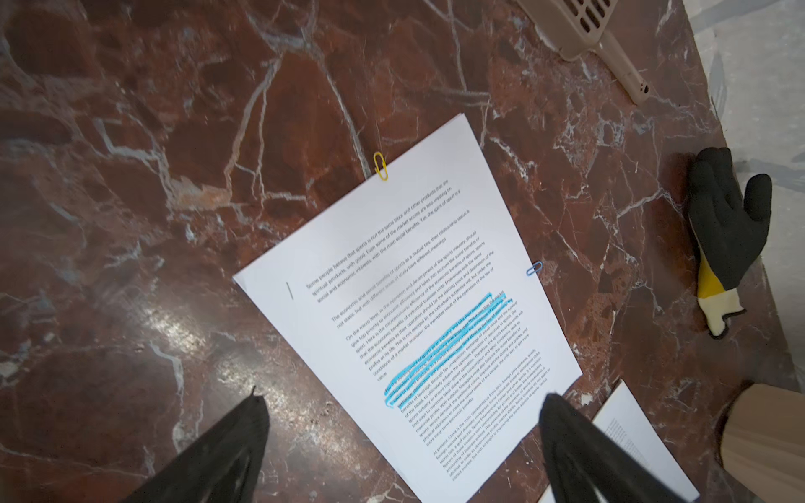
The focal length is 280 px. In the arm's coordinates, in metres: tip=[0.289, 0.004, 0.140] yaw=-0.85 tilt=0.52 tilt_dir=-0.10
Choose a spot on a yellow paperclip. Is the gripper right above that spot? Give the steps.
Yellow paperclip: at (375, 152)
Spot straight below the gripper: (335, 299)
Offset right in the image ~ 0.034 m
Offset up in the image ~ 0.105 m
Image right, in the arm's axes = (cos(yaw), sin(yaw)) = (cos(-0.85), sin(-0.85)) = (0.660, -0.751)
Image up, in the arm's axes = (-sin(yaw), cos(yaw)) = (0.751, 0.660)
Move = offset right * image right + offset up * image up = 0.034 * (0.660, -0.751) + 0.105 * (0.751, 0.660) = (0.101, 0.044) m
Target = tip + move = (0.289, 0.004) + (0.101, 0.044) = (0.390, 0.048) m
Distance to move = sqrt(0.101**2 + 0.044**2) = 0.110 m
Lined up (within 0.02 m)? 0.110 >= 0.02, so no
